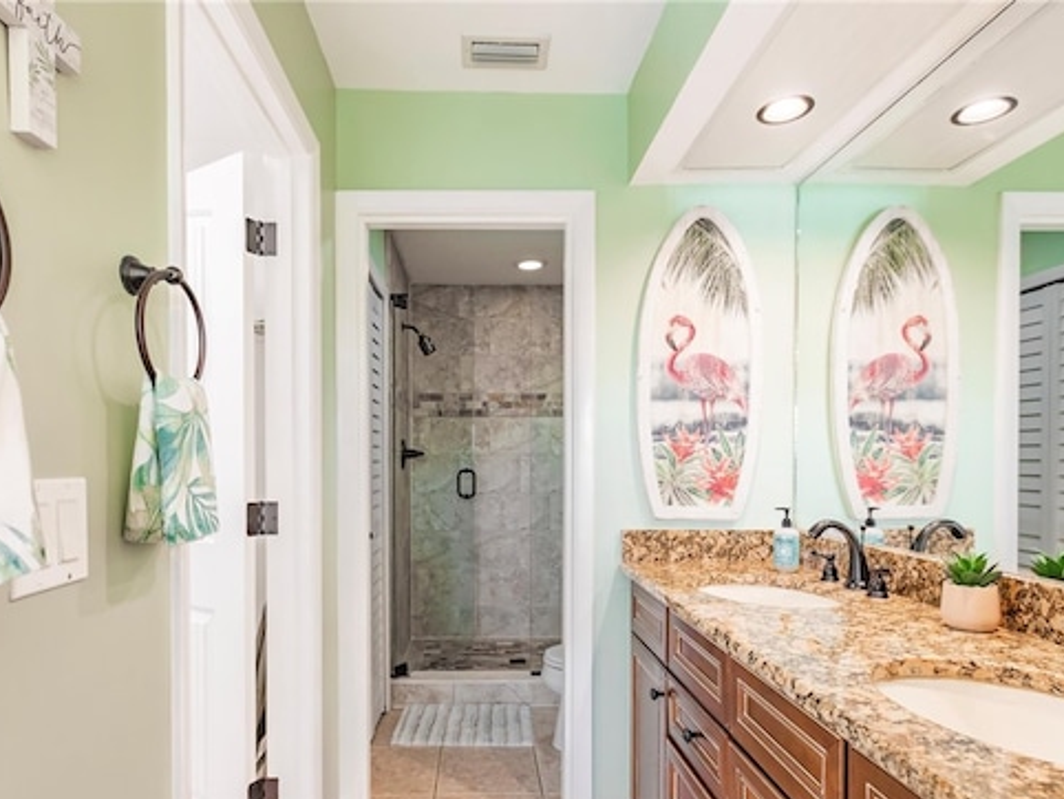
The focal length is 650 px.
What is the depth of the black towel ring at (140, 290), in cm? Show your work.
Endpoints: (124, 255), (155, 382)
Actual size ≈ 17.9 cm
Size in pixels = √((155 − 124)² + (382 − 255)²) = 131 px
Depth = focal length × actual size / size in pixels = 650 × 17.9 / 131 = 88.8 cm
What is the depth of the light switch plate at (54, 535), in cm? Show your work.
Endpoints: (48, 478), (47, 591)
Actual size ≈ 13.3 cm
Size in pixels = √((48 − 47)² + (591 − 478)²) = 113 px
Depth = focal length × actual size / size in pixels = 650 × 13.3 / 113 = 76.5 cm
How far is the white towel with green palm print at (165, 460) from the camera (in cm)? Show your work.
Endpoints: (171, 375), (170, 543)
Actual size ≈ 23.0 cm
Size in pixels = √((171 − 170)² + (543 − 375)²) = 168 px
Depth = focal length × actual size / size in pixels = 650 × 23.0 / 168 = 89.0 cm
